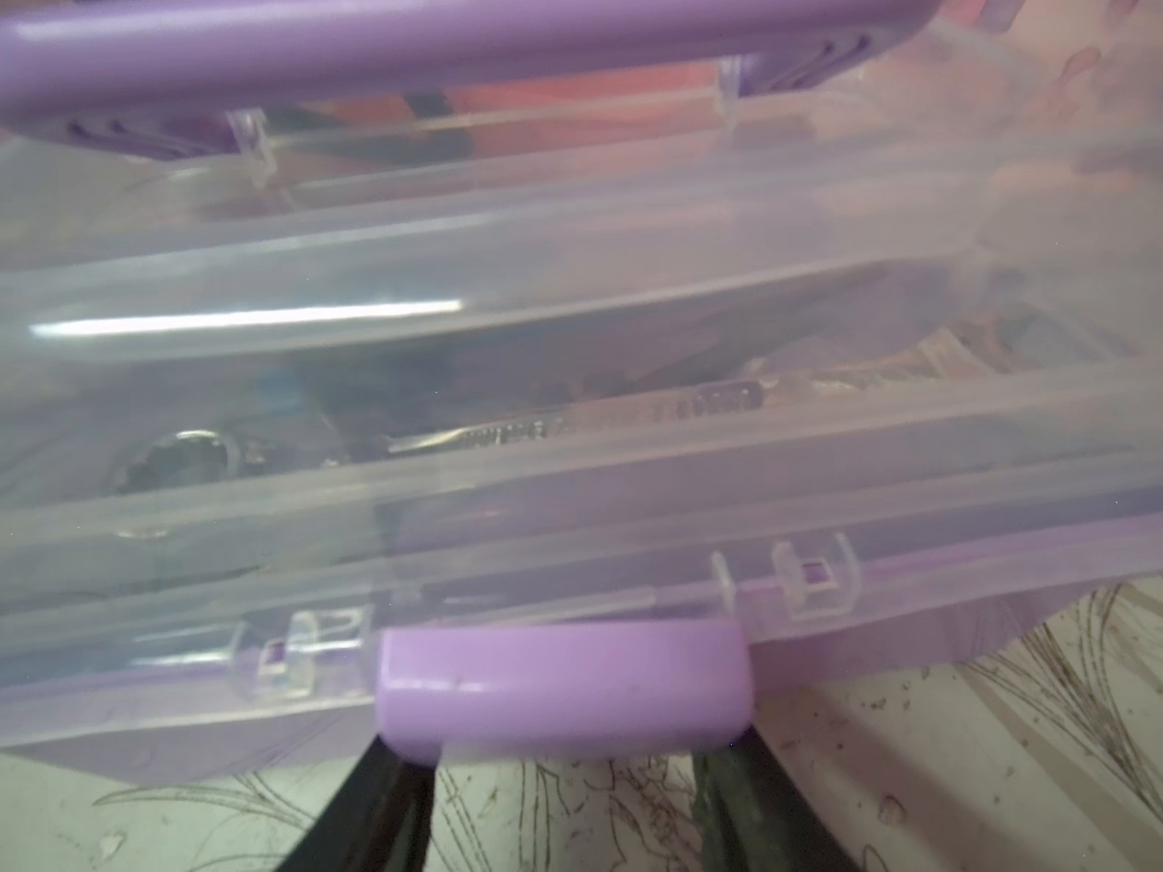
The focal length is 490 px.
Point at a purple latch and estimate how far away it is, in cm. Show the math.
Position in the image: (446, 690)
Endpoints: (376, 697), (753, 685)
Size in the image = √((753 - 376)² + (697 - 685)²) = 377 px
Real size ≈ 4.7 cm
Distance = focal length · real size / size in the image = 490 · 4.7 / 377 = 6.1 cm
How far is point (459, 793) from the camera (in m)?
0.125
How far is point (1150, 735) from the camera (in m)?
0.124
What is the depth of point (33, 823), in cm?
12.7
